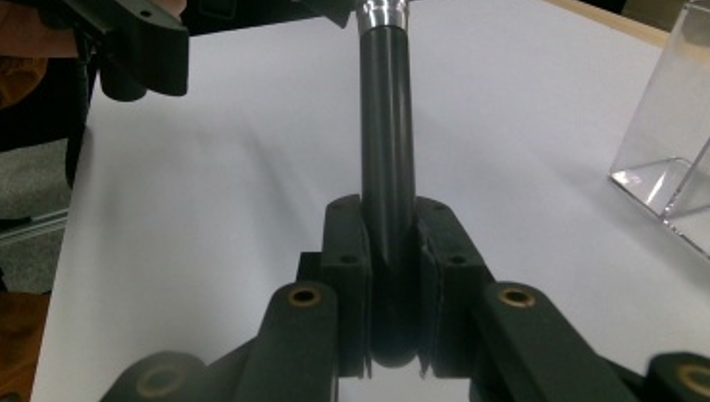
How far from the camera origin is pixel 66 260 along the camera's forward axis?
0.722ft

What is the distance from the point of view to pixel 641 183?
232 millimetres

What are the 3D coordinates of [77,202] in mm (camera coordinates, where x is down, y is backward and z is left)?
(1, -257, 173)

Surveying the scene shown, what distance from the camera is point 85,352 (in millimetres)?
179

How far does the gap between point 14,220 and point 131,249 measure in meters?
1.35

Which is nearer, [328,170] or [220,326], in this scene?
[220,326]

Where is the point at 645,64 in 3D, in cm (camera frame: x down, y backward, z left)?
(-11.8, -36.4, -25.1)

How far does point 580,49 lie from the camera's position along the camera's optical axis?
39.5cm

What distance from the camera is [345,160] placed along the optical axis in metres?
0.28

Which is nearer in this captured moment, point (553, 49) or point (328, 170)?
point (328, 170)

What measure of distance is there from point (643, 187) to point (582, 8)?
1.347 ft

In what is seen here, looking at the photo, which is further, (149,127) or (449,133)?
(149,127)

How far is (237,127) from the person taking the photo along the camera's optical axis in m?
0.32

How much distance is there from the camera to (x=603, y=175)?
25.6cm

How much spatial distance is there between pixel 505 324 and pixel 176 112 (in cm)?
33.8

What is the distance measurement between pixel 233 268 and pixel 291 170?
84 millimetres

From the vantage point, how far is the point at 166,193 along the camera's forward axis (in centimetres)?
26.1

